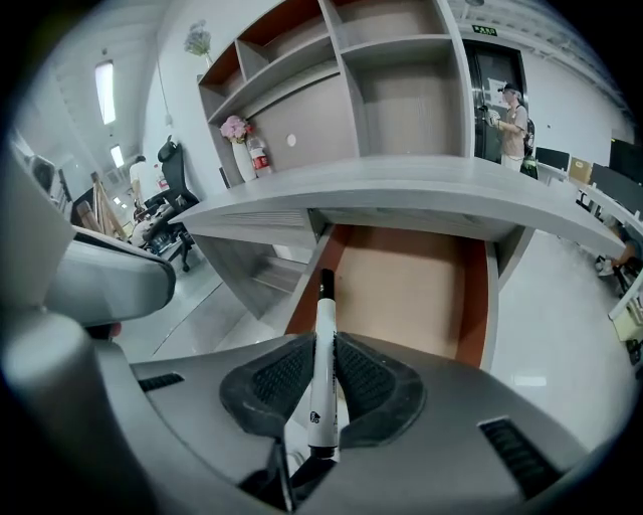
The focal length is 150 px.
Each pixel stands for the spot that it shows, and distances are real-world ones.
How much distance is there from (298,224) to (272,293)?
85.7 cm

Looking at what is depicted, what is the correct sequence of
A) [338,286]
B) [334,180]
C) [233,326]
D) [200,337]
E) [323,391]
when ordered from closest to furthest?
1. [323,391]
2. [334,180]
3. [338,286]
4. [200,337]
5. [233,326]

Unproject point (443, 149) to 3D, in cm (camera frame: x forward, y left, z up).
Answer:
(30.0, -33.0, 30.4)

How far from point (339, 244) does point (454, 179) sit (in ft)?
0.51

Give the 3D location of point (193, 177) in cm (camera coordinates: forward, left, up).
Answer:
(102.8, 120.0, 74.5)

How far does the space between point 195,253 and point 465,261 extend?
192.5 centimetres

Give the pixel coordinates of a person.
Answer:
[510, 117]

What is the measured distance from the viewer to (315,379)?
9.3cm

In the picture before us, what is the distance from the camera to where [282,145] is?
20.69 inches

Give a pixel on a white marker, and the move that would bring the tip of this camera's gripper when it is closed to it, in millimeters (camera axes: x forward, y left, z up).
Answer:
(323,361), offset (-6, -6, -24)

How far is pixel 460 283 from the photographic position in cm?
14.3

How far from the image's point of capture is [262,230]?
0.22m

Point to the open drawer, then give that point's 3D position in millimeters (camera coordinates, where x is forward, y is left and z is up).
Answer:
[402, 293], at (169, -94, -42)

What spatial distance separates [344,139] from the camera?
420mm

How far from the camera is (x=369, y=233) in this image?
0.752ft

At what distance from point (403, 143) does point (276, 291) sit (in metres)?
0.98

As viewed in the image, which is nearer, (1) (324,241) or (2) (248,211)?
(2) (248,211)

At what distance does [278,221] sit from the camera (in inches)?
7.55

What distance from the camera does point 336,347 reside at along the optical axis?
105mm
